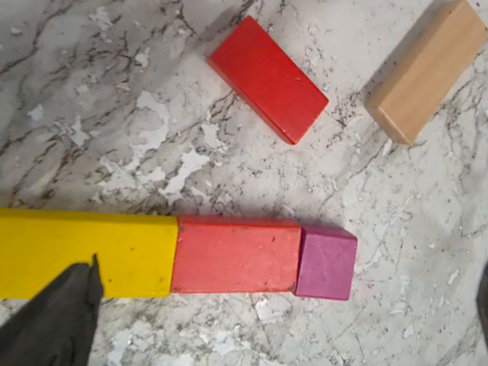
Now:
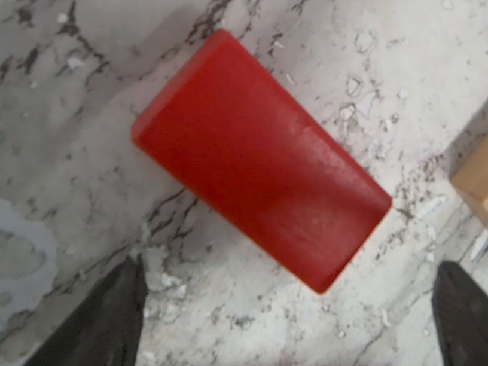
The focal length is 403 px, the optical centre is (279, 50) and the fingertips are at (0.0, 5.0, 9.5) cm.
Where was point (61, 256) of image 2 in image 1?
[170, 123]
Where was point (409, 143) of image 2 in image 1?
[340, 84]
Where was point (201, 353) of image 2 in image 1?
[234, 187]
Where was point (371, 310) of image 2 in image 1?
[325, 178]
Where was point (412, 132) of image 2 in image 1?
[341, 78]
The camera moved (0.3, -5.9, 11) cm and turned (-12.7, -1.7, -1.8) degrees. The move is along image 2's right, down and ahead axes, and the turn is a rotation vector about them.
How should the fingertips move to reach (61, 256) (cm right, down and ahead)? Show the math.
In image 1: (170, 123)
Lens distortion: small
Without the rotation = (170, 123) rotated by (12.7, 1.7, 1.8) degrees = (183, 29)
Shift in y = 29 − 256 = -227 px
Pixels from centre = 29 − 50 = -21 px
Depth = (focal length × move down − pixels from centre × move ahead) ÷ shift = (403 × (-5.9) − (-21) × 11) ÷ (-227) = (-2377.7 − (-231)) ÷ (-227) = -2146.7 ÷ (-227) = 9.5 cm
Right of the camera ≈ -5.2 cm
Down from the camera ≈ 4.5 cm
Offset = (right, down, depth) − fingertips = (-5.2, 4.5, 9.5) − (0.0, 5.0, 9.5) = (-5.2, -0.5, 0.0) cm
Between the fingers? no
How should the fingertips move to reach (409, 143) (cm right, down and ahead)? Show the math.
In image 1: (340, 84)
Lens distortion: small
Without the rotation = (340, 84) rotated by (12.7, 1.7, 1.8) degrees = (353, -4)
Shift in y = -4 − 143 = -147 px
Pixels from centre = -4 − 50 = -54 px
Depth = (focal length × move down − pixels from centre × move ahead) ÷ shift = (403 × (-5.9) − (-54) × 11) ÷ (-147) = (-2377.7 − (-594)) ÷ (-147) = -1783.7 ÷ (-147) = 12.1 cm
Right of the camera ≈ 3.9 cm
Down from the camera ≈ 2.6 cm
Offset = (right, down, depth) − fingertips = (3.9, 2.6, 12.1) − (0.0, 5.0, 9.5) = (3.9, -2.4, 2.6) cm
Between the fingers? no
